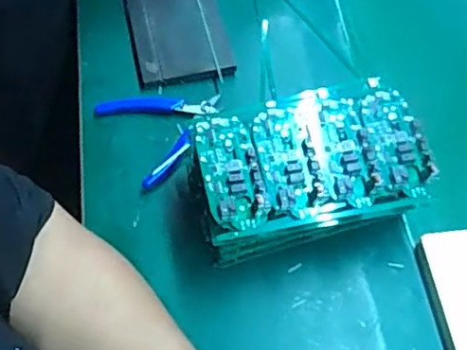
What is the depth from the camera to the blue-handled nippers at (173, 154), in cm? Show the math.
Opposite edges: (93, 112), (216, 112)
True size parallel to the image plane ≈ 12.1 cm
Size in the image = 216 - 93 = 123 px
Focal length ≈ 590 px
Distance = focal length × true size / size in the image = 590 × 12.1 / 123 = 58.0 cm
